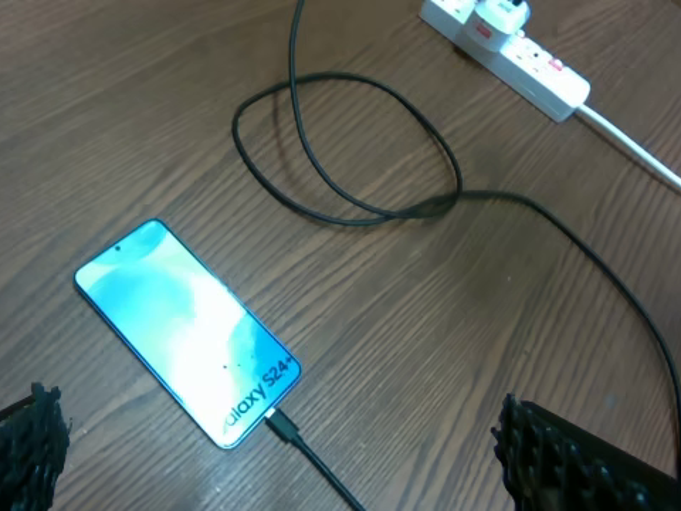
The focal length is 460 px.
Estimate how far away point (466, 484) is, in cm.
31.2
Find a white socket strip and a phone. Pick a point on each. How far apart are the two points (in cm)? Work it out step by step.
White socket strip: at (532, 71), depth: about 49.2 cm
Phone: at (220, 362), depth: about 30.6 cm
Difference in the image plane: about 40.9 cm
Depth difference = 49.2 - 30.6 = 18.6 cm
Straight-line distance = sqrt(difference in the image plane^2 + depth difference^2) = sqrt(40.9^2 + 18.6^2) = 44.9 cm
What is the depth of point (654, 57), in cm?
60.0
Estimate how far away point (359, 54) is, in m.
0.482
